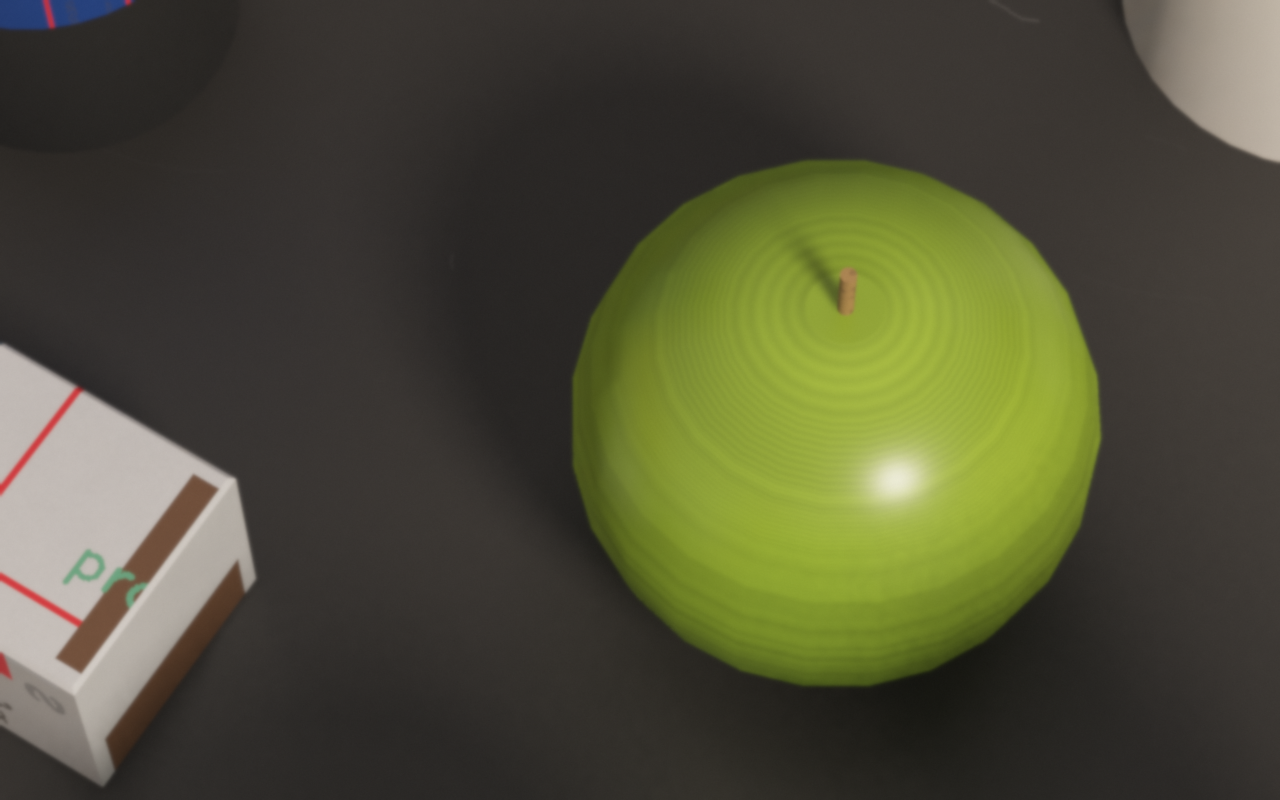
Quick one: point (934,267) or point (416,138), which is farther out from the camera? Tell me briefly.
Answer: Looks like point (416,138).
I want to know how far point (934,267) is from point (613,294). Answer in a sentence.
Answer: That's roughly 0.051 m.
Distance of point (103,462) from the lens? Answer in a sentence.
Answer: It's about 0.633 m away.
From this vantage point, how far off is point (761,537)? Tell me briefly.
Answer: Around 0.603 m.
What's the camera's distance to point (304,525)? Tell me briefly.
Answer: Estimated at 0.671 m.
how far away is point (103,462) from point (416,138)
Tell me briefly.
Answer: About 0.099 m.
